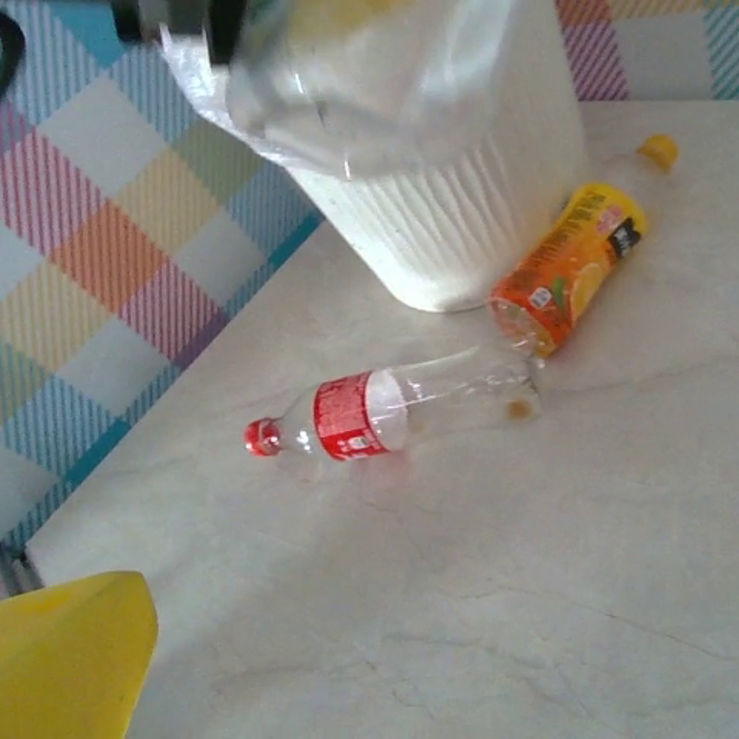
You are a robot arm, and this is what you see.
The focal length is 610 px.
Query: If this photo were printed on thin paper and viewed through the back against a light, would the orange-label bottle at column 575, row 277 appear to the right or left of the red-label bottle at column 361, row 414?
Result: left
Query: Pulling a string tight with the orange-label bottle at column 575, row 277 as the anchor and the red-label bottle at column 361, row 414 as the far end, which way does it stretch in the image, right or left?
Result: left
Query: If this image loads line by line from the top down, which of the orange-label bottle at column 575, row 277 or the red-label bottle at column 361, row 414 appears on screen first?
Result: the orange-label bottle
